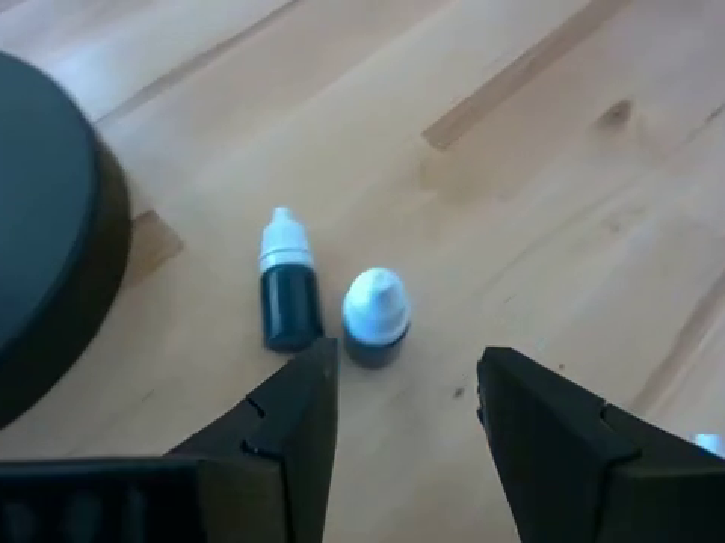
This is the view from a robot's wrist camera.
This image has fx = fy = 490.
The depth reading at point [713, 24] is 22.0 centimetres.
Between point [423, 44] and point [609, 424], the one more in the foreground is point [609, 424].
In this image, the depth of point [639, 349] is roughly 15.9 centimetres.
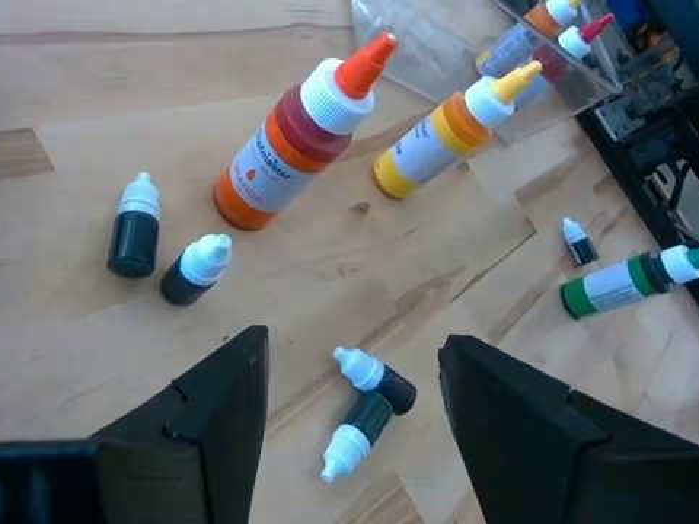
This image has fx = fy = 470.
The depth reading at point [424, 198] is 35.9 centimetres.
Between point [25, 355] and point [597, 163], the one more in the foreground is point [25, 355].
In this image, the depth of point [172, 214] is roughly 22.5 centimetres.
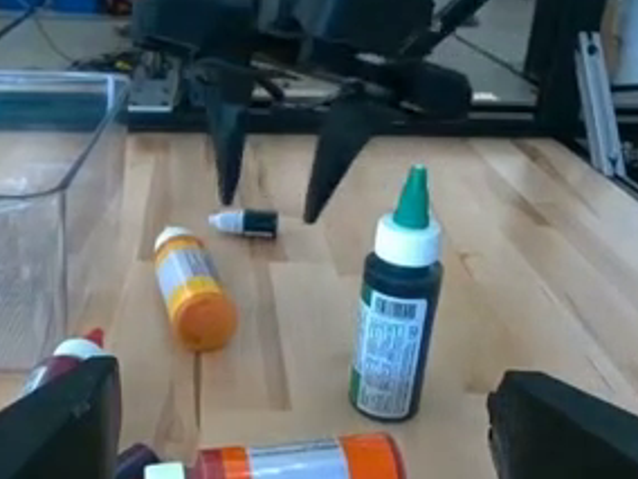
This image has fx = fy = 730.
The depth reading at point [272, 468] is 27.5 centimetres.
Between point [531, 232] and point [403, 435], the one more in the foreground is point [403, 435].
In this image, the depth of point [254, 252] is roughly 50.8 centimetres.
